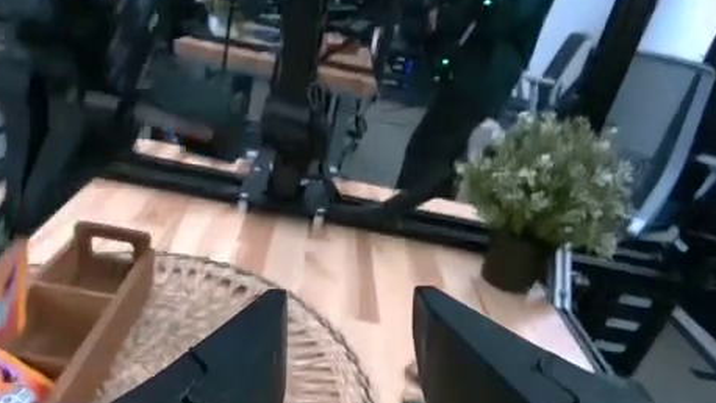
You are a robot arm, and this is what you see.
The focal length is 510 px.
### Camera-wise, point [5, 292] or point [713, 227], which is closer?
Point [5, 292]

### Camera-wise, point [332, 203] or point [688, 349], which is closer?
Point [332, 203]

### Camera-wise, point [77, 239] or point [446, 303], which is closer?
Point [446, 303]

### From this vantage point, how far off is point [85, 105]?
Approximately 9.7 inches

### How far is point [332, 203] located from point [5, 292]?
Approximately 19.7 inches

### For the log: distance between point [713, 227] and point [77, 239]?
Approximately 32.0 inches

